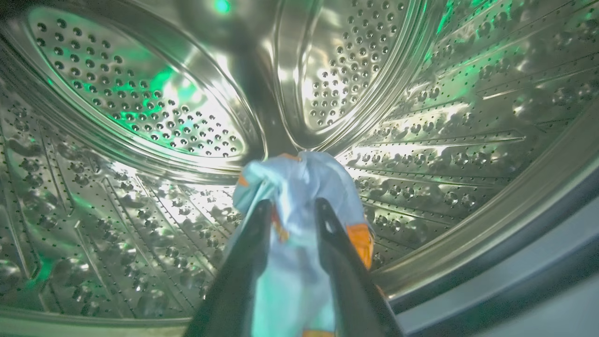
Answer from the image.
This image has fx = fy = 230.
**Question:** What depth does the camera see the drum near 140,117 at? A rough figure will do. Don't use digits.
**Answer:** Three hundred six millimetres

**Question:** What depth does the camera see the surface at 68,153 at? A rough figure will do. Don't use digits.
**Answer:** Two hundred fifty-three millimetres

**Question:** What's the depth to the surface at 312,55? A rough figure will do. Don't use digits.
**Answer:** Three hundred ten millimetres

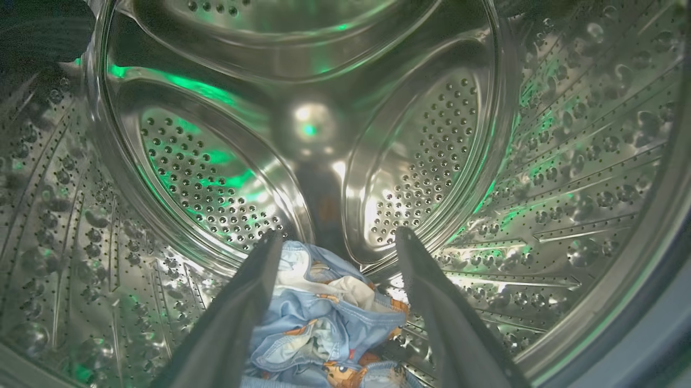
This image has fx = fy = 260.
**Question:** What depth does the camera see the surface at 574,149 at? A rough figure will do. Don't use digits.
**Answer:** Two hundred fifty-one millimetres

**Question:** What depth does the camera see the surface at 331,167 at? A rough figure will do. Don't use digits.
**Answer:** Three hundred forty-five millimetres

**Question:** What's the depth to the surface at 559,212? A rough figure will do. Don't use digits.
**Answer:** Two hundred fifty-six millimetres

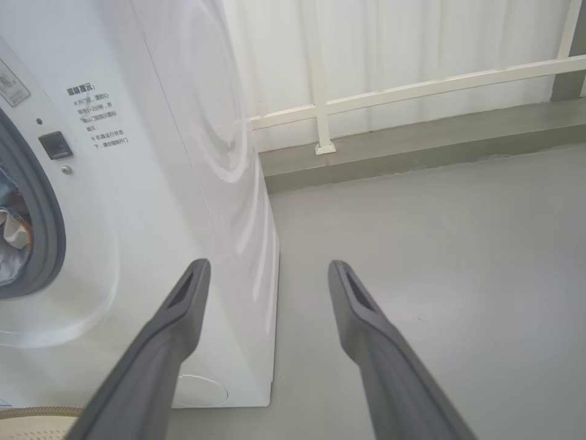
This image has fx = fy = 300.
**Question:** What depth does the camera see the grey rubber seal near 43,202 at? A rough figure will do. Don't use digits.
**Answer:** Two hundred sixty-five millimetres

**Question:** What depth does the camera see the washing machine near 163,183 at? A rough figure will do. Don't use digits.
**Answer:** Two hundred thirty-nine millimetres

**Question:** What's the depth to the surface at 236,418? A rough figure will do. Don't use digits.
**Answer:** Four hundred fifty-seven millimetres

